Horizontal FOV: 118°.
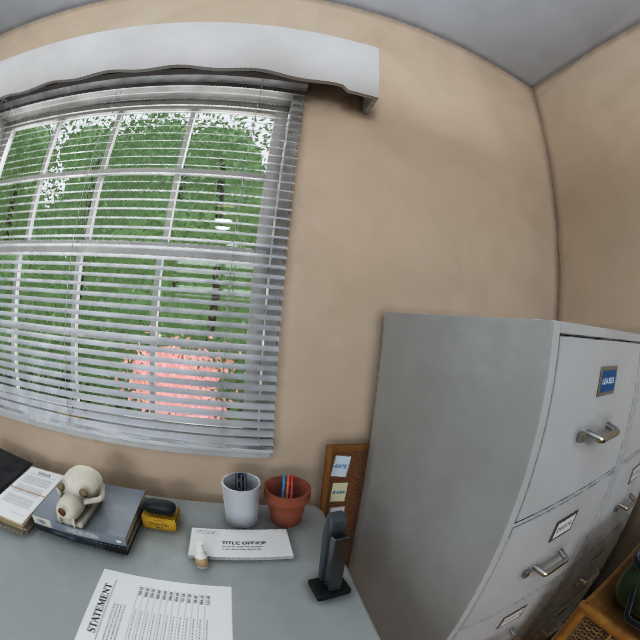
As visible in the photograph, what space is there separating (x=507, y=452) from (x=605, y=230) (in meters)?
1.14

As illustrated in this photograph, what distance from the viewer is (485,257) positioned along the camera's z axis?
100.3cm

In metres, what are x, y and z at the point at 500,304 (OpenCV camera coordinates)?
(0.678, -0.058, 1.026)

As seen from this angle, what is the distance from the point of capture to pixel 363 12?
2.835ft

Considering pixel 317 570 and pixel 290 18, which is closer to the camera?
pixel 317 570

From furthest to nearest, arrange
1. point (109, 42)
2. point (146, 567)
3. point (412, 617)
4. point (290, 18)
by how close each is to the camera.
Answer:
point (290, 18) > point (109, 42) > point (412, 617) > point (146, 567)

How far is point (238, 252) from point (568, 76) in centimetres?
177.3

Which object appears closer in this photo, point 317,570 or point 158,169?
point 317,570

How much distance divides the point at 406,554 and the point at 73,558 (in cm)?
77.4

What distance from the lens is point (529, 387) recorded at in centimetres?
36.3

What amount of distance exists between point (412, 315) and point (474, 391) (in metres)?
0.28

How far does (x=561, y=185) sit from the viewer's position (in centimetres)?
104.4

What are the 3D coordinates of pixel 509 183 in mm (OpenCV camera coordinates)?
(785, -566, 1030)

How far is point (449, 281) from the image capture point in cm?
96.9

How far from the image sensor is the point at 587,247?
36.96 inches

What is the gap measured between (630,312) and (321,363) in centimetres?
117.0

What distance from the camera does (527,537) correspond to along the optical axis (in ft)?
1.17

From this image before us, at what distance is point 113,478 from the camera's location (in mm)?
748

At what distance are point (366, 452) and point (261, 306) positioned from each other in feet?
1.80

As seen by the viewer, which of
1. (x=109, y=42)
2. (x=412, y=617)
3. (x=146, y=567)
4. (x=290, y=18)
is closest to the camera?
(x=146, y=567)

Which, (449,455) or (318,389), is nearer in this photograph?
(449,455)

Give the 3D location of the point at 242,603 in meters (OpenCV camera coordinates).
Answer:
(-0.149, 0.546, 0.405)

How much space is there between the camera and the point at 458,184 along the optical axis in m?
0.97
